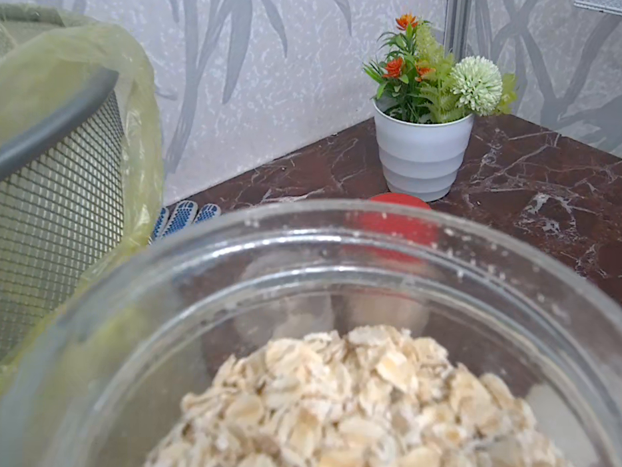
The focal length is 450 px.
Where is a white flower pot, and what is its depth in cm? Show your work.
Position in the image: (419, 149)
Opposite edges: (379, 151), (462, 159)
Size in the image = sqrt((462 - 379)^2 + (159 - 151)^2) = 83 px
Actual size ≈ 10.4 cm
Depth = focal length * actual size / size in the image = 450 * 10.4 / 83 = 56.4 cm
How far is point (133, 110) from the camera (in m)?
0.20
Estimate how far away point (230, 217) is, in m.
0.08
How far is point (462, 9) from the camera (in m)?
0.84
